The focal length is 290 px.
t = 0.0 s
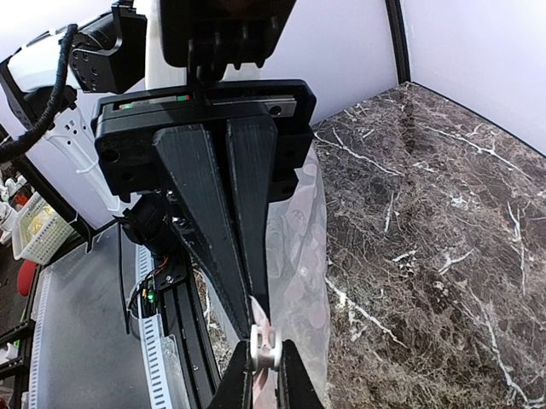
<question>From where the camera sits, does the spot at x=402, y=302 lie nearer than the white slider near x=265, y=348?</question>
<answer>No.</answer>
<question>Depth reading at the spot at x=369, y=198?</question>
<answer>About 490 mm.</answer>
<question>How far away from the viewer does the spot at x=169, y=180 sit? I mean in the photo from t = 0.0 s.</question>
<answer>About 99 mm.</answer>
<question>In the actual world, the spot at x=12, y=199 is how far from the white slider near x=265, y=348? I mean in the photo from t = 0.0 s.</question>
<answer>About 1364 mm.</answer>
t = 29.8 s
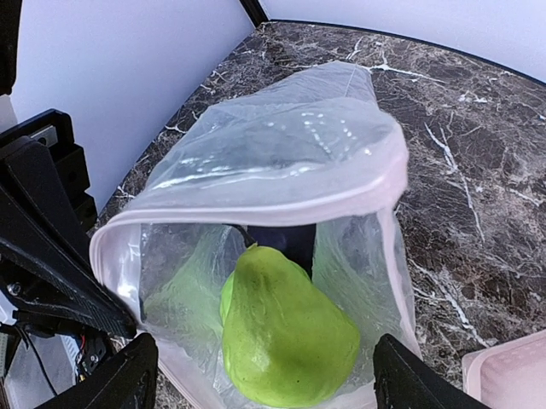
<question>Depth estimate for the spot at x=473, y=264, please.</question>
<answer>About 246 mm.</answer>
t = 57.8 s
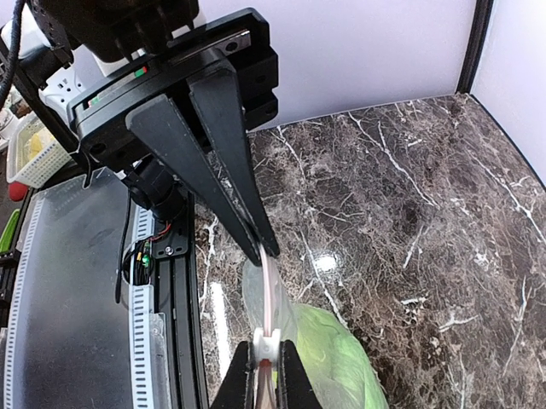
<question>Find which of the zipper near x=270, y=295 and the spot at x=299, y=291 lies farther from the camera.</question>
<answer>The spot at x=299, y=291.</answer>
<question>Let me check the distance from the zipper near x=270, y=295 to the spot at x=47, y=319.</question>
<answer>About 596 mm.</answer>
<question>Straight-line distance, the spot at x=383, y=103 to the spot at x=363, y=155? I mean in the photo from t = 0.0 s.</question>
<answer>About 215 mm.</answer>
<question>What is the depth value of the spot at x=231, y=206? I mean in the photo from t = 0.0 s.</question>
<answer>About 103 mm.</answer>
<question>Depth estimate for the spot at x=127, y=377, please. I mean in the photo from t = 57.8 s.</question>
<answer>About 372 mm.</answer>
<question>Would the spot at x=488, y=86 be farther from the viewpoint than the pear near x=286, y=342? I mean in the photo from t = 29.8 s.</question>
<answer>Yes.</answer>
